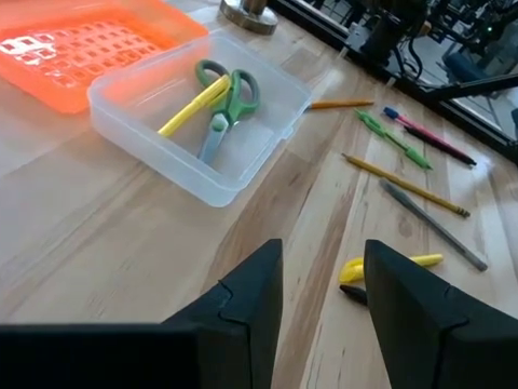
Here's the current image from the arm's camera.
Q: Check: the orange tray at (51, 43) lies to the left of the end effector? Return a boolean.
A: True
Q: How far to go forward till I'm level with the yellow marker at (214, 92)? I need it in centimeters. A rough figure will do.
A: Approximately 26 cm.
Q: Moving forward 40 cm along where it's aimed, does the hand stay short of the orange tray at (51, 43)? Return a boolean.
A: False
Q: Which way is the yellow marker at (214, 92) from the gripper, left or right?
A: The yellow marker at (214, 92)? left.
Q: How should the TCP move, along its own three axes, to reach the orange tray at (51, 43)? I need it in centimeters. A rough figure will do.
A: Move the gripper 23 cm to the left, 8 cm up and 24 cm forward.
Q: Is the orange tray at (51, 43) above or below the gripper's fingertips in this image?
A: The orange tray at (51, 43) appears above the gripper's fingertips in the image.
